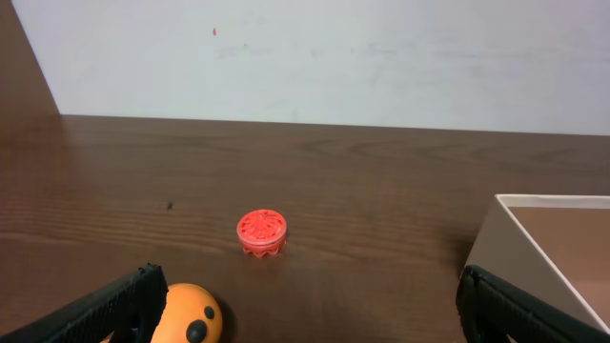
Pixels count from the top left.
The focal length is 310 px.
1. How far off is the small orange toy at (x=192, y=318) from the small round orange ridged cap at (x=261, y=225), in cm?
13.8 centimetres.
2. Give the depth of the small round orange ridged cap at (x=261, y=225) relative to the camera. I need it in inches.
12.8 inches.
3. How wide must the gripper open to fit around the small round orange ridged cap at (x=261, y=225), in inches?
1.9 inches.
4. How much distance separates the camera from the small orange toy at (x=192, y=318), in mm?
196 millimetres.
